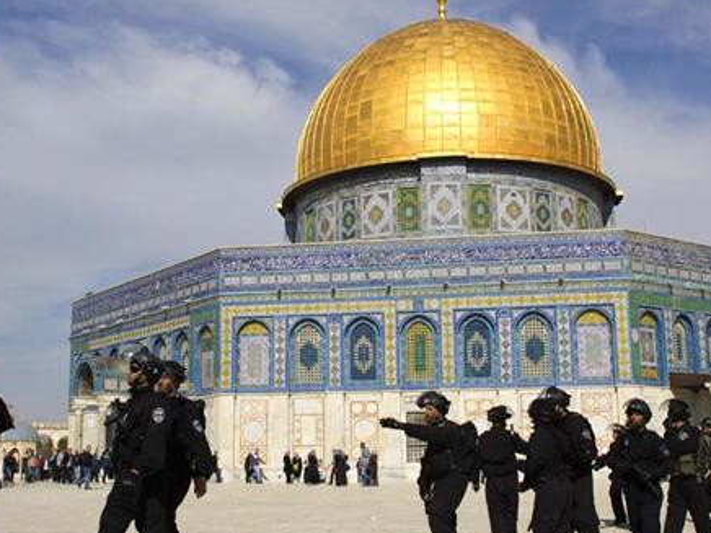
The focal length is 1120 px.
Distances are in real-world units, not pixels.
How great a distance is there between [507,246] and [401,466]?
630 centimetres

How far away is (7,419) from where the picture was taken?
23.5 feet

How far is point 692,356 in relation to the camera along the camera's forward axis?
2960cm

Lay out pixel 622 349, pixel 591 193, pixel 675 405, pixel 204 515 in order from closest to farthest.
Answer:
pixel 675 405 < pixel 204 515 < pixel 622 349 < pixel 591 193

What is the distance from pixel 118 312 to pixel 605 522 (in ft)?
80.5

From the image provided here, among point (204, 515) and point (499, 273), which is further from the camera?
point (499, 273)

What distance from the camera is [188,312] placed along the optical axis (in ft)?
104

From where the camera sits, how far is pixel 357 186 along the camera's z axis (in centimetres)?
3413

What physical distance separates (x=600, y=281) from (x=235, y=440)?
10305 mm

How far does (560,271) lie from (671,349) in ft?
11.7

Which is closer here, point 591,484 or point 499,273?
point 591,484

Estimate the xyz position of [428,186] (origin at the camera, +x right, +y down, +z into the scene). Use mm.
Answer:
(2120, -2335, 32731)

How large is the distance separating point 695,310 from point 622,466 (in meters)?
21.5

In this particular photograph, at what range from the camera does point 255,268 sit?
99.3ft

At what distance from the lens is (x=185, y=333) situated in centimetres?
3174

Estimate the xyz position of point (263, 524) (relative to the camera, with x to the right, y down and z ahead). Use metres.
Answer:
(-1.11, 3.12, 13.69)

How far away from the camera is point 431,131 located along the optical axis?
33.2 metres

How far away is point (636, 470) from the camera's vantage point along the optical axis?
9.10 m

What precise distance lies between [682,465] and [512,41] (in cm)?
2860

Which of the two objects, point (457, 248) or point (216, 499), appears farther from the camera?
point (457, 248)

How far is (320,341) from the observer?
29698mm

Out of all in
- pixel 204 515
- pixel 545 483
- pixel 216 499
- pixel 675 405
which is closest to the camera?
pixel 545 483

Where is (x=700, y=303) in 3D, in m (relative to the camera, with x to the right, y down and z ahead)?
(9.32, 1.01, 29.99)
